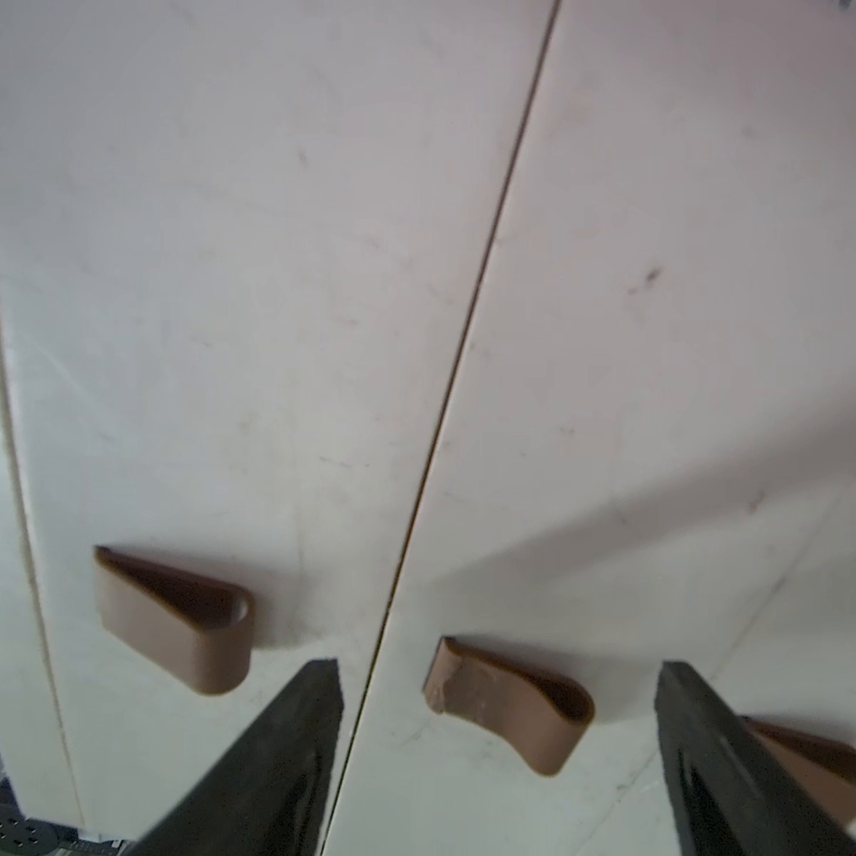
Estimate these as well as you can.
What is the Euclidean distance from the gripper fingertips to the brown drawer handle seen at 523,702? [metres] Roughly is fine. approx 0.02 metres
